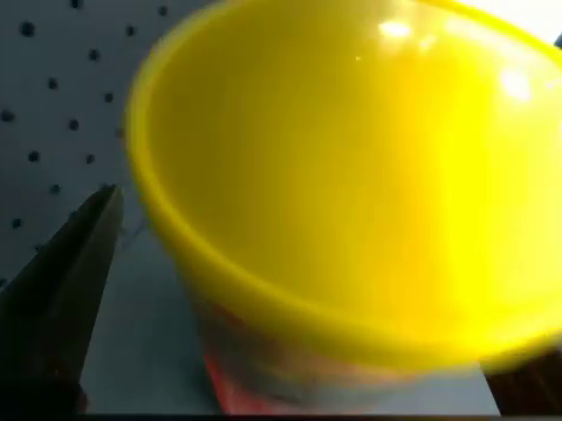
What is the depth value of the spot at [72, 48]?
about 6.5 in
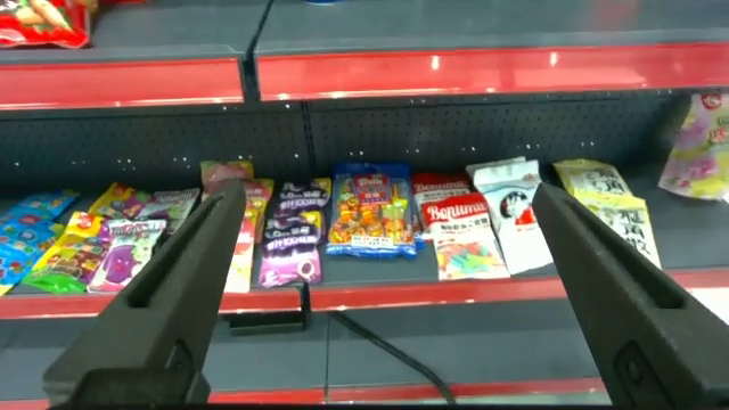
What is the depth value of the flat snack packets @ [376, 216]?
about 27.4 in
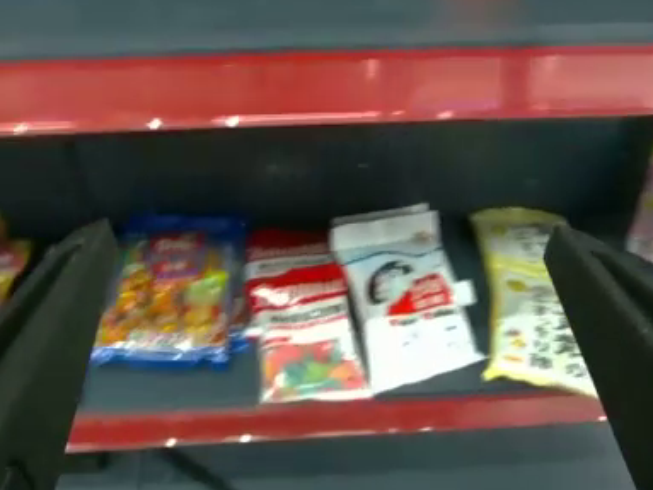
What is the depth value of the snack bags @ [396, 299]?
about 26.1 in
